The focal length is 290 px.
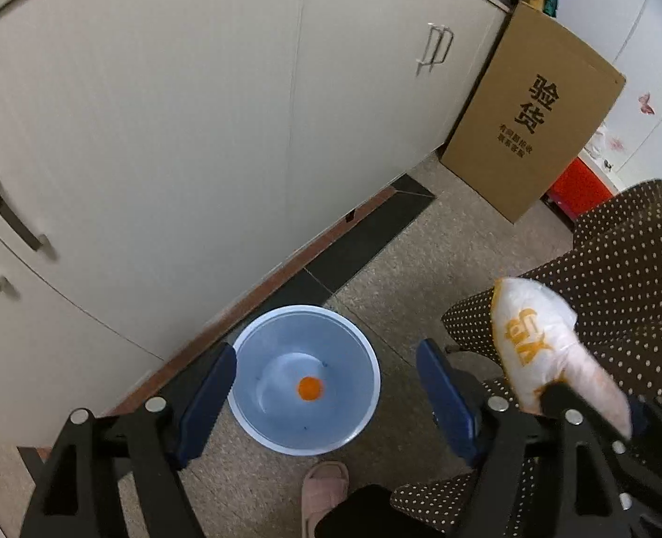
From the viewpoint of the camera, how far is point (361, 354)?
478 mm

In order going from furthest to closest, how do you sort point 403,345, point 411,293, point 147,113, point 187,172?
point 411,293 > point 403,345 > point 187,172 > point 147,113

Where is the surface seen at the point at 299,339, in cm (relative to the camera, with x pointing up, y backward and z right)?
(-14.1, -56.9, -6.3)

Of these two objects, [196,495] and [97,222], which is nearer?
[97,222]

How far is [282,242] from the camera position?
2.056 ft

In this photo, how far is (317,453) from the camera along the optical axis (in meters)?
0.364

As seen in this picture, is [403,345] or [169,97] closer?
[169,97]

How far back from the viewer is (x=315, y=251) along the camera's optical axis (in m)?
0.822

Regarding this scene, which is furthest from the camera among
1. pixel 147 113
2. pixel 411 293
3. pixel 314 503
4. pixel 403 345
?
pixel 411 293

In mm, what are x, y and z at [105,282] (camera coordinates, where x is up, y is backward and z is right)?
(-16, -279, -280)

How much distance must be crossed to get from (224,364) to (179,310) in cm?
44.9

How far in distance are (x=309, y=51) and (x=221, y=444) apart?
75.9cm

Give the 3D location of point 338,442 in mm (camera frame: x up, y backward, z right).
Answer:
(-260, -380, 13)

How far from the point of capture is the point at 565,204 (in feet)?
3.605

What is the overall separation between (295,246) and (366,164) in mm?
265

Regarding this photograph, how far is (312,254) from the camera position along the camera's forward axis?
820 mm

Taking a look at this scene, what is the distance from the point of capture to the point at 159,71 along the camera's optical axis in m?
0.171

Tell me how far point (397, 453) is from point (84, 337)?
706 millimetres

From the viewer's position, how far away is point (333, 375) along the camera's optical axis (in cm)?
60.3

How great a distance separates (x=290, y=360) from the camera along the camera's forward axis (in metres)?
0.614

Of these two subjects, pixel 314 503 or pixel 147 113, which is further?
pixel 314 503

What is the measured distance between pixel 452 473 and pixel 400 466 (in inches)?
6.57

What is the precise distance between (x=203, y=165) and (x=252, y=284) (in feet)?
1.298
